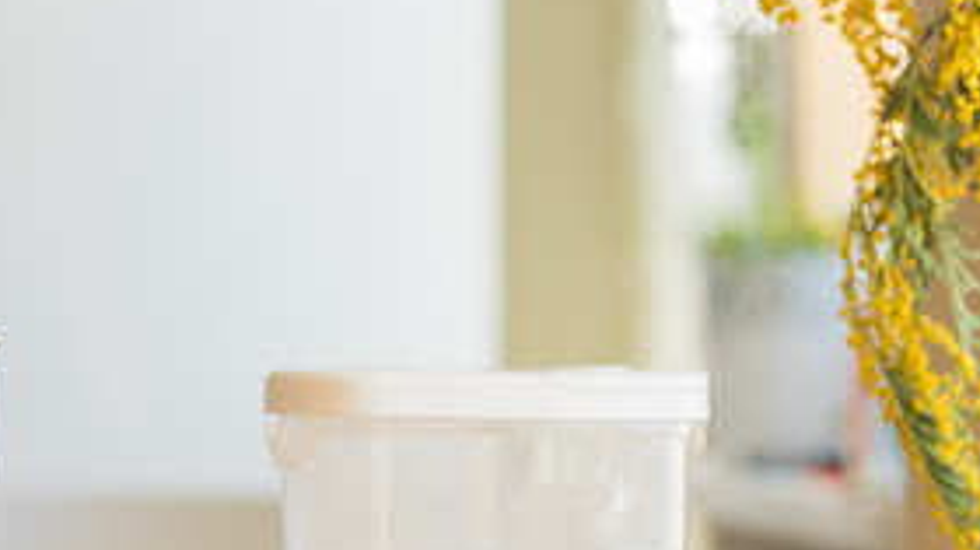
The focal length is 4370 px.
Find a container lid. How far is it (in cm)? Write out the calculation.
Location: (491, 397)
Edges: (267, 394), (708, 397)
Size in pixels = √((708 − 267)² + (397 − 394)²) = 441 px
True size ≈ 15.8 cm
Depth = focal length × true size / size in pixels = 4370 × 15.8 / 441 = 156.6 cm
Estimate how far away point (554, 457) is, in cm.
157.4
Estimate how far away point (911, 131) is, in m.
1.582
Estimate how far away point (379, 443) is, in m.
1.579
